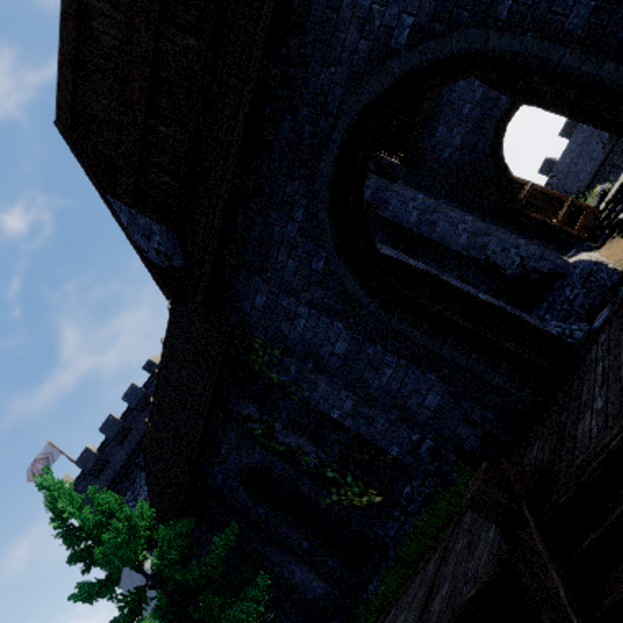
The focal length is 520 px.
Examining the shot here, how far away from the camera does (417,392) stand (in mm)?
7526

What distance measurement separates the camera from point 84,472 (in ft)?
108

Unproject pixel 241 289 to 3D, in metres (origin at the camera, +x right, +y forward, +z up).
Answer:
(-1.14, 8.36, 0.33)

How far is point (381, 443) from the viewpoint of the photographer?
37.9ft

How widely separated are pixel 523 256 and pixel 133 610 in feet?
44.9

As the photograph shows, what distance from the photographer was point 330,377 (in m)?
8.12

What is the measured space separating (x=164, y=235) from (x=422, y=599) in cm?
671

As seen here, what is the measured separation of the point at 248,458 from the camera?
13939 mm

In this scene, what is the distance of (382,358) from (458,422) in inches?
52.8

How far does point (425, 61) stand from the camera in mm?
5988

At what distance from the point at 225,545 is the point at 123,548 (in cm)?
262

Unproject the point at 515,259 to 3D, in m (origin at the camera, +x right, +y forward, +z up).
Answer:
(5.30, 14.41, 1.31)

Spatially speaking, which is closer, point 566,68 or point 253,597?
point 566,68

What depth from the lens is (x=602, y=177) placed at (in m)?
39.6

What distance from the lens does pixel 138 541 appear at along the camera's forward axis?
1347cm

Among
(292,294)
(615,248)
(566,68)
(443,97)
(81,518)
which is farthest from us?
(443,97)

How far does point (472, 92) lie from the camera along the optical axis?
16.7 m

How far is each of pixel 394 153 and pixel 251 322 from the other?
1216 centimetres

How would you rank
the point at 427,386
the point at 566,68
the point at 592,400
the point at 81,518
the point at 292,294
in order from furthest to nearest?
the point at 81,518 → the point at 292,294 → the point at 427,386 → the point at 566,68 → the point at 592,400

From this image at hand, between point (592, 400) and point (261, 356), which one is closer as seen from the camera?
point (592, 400)

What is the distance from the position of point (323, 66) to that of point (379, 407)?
4.71m

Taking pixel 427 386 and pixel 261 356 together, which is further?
pixel 261 356

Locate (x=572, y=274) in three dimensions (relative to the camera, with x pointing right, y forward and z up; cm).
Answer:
(647, 1381, 87)
